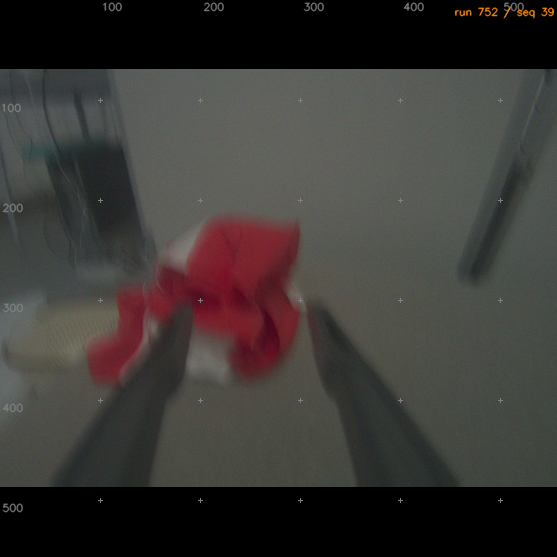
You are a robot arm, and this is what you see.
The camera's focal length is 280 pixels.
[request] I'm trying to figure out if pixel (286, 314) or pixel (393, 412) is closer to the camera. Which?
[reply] pixel (393, 412)
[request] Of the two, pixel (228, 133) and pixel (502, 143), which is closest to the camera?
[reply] pixel (502, 143)
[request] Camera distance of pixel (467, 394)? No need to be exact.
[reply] roughly 251 millimetres
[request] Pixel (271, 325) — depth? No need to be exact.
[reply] roughly 293 millimetres
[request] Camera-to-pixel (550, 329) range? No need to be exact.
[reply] roughly 335 millimetres
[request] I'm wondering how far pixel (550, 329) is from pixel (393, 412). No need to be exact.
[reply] roughly 395 millimetres
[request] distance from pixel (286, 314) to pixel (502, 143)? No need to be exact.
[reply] roughly 588 millimetres
